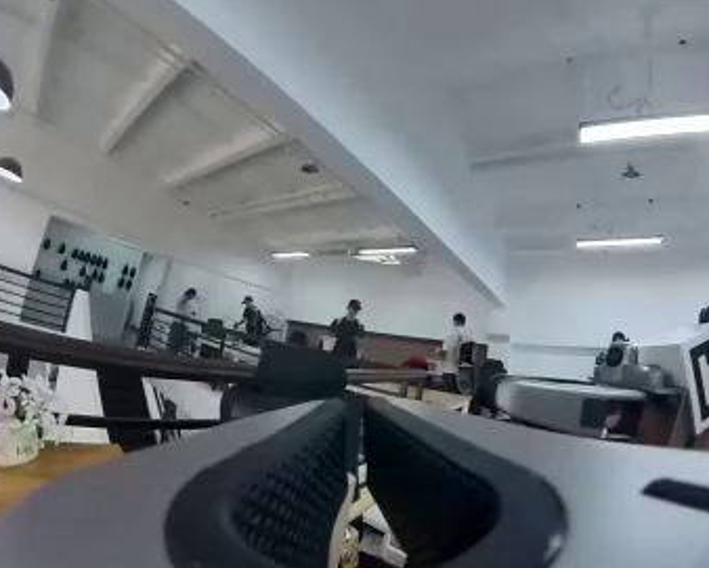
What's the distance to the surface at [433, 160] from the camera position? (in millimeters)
2641mm
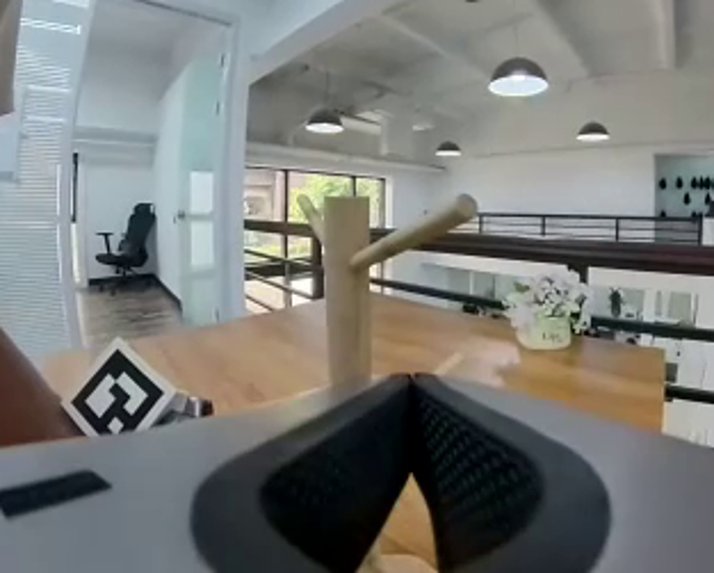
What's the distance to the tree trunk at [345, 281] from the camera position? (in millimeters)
163mm
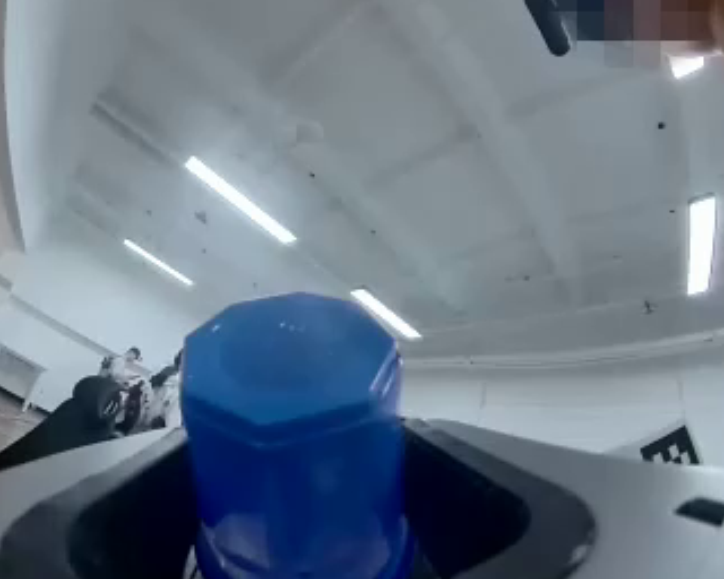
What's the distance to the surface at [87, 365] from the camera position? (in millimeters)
4560mm
